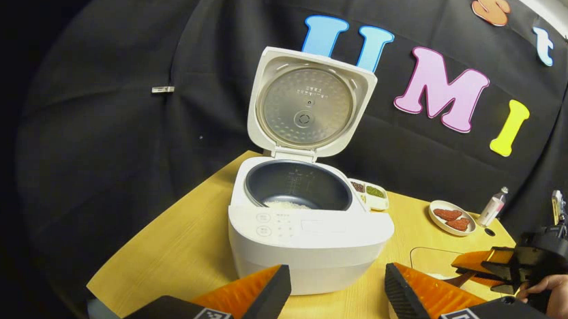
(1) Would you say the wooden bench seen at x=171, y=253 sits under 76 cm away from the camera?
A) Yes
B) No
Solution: A
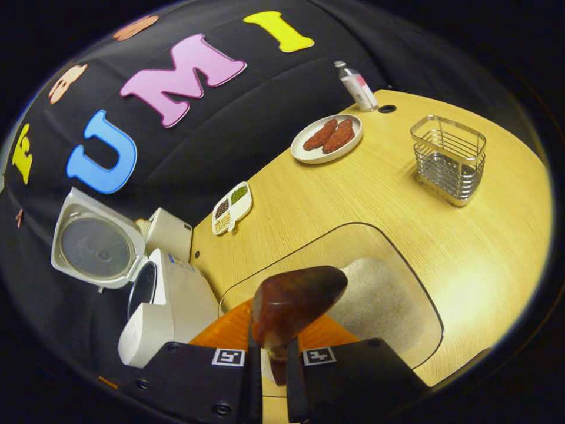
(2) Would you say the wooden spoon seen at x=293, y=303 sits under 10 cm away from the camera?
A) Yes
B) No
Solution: A
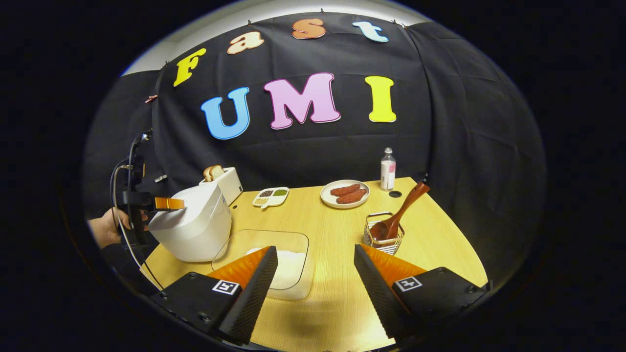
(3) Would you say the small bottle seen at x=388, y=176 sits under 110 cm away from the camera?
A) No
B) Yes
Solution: B
